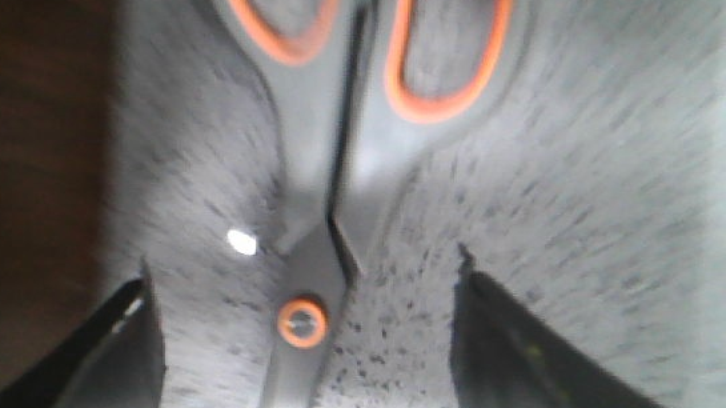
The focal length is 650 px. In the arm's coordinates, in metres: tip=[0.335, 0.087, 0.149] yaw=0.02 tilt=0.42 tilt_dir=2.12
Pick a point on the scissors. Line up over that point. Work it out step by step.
Scissors: pixel (319, 174)
Spot straight below the gripper: (344, 278)
Error right in the picture ≈ -0.005 m
Error up in the picture ≈ 0.025 m
Picture right, in the arm's axes = (cos(yaw), sin(yaw)) = (cos(0.02), sin(0.02)) = (1.000, 0.020)
Picture up, in the arm's axes = (-sin(yaw), cos(yaw)) = (-0.020, 1.000)
Move = error right · picture right + error up · picture up = -0.005 · (1.000, 0.020) + 0.025 · (-0.020, 1.000) = (-0.005, 0.025) m
Target = tip + move = (0.335, 0.087) + (-0.005, 0.025) = (0.330, 0.112) m
Distance to move = √((-0.005)² + 0.025²) = 0.025 m
Lined up already (within 0.02 m)? 0.025 ≥ 0.02, so no
